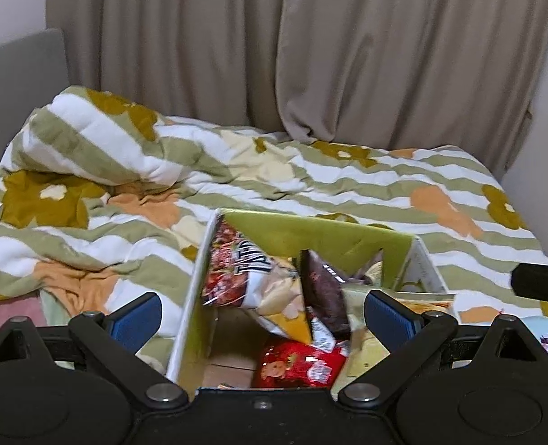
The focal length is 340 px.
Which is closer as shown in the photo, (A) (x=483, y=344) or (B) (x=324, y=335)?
(A) (x=483, y=344)

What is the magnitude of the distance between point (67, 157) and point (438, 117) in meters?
1.41

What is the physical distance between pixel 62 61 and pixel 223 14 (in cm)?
68.6

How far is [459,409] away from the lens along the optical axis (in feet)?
0.17

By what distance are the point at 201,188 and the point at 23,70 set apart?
2.560 feet

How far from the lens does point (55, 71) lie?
1.02 m

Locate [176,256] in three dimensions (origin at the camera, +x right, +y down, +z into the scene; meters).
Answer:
(-0.187, 0.067, 0.628)

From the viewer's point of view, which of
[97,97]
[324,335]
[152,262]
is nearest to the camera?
[324,335]

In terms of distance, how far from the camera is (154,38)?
1133mm

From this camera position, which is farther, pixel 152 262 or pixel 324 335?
pixel 152 262

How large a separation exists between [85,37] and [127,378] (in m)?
1.46

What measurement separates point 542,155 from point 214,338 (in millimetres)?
1535

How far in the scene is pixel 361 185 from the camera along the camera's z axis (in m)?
1.06

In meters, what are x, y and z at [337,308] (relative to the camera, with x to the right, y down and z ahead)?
(0.067, 0.090, 0.341)

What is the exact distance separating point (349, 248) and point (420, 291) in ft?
0.33

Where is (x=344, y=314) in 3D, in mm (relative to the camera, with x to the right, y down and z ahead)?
(72, 93, 330)

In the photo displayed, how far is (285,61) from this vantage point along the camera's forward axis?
109.0 cm

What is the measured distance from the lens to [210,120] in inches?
54.78

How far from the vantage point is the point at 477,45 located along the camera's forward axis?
1075mm

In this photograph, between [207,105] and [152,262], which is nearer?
[152,262]

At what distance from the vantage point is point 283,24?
3.239 feet

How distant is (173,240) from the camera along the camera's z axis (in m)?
0.68

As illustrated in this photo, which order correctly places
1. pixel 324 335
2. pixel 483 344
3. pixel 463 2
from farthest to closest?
1. pixel 463 2
2. pixel 324 335
3. pixel 483 344
